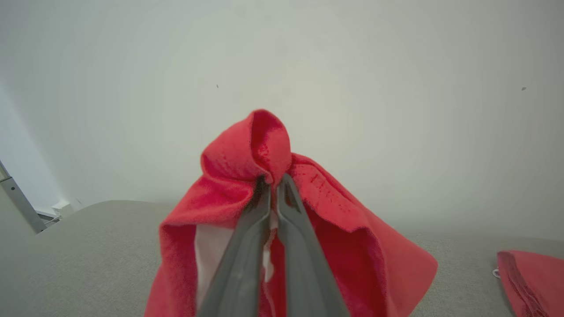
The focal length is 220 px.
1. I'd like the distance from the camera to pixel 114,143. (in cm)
71.2 cm
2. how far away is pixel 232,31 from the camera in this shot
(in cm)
45.4 cm
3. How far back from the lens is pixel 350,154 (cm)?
47.5 cm
